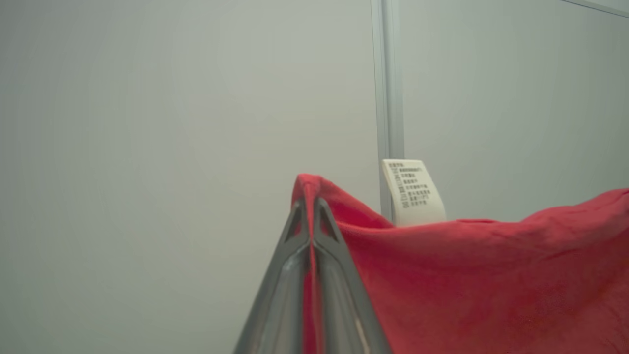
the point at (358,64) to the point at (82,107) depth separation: 4.7 inches.
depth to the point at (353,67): 19.4 inches.
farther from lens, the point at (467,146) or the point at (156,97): The point at (467,146).
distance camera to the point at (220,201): 18.0 inches.
